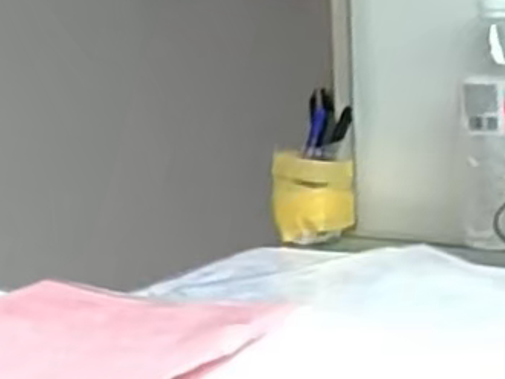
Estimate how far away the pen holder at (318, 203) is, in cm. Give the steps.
Edge pixels: (297, 151), (298, 244)
Real size: about 9.2 cm
Apparent size = sqrt((298 - 297)^2 + (244 - 151)^2) = 93 px
Focal length: about 1000 px
Distance = focal length * real size / apparent size = 1000 * 9.2 / 93 = 98.9 cm
